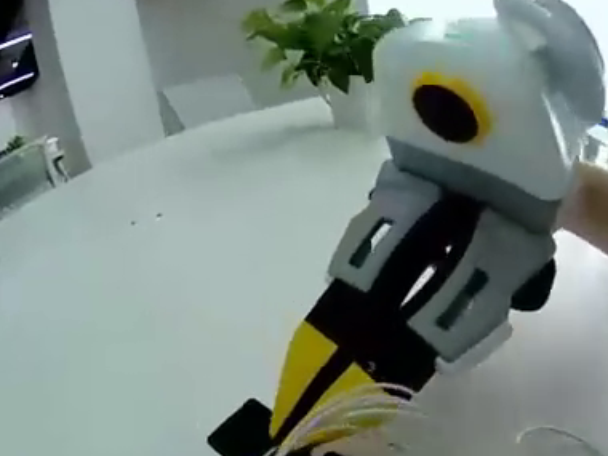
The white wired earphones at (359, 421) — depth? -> 0.11m
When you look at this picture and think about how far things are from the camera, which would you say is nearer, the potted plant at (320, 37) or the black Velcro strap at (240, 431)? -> The black Velcro strap
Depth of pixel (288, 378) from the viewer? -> 0.12m
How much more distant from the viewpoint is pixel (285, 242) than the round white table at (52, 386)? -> 0.14m
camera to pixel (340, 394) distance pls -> 0.11m
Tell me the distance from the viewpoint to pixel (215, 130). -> 0.90m
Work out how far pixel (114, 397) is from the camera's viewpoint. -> 0.16m
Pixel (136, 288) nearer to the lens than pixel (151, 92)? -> Yep
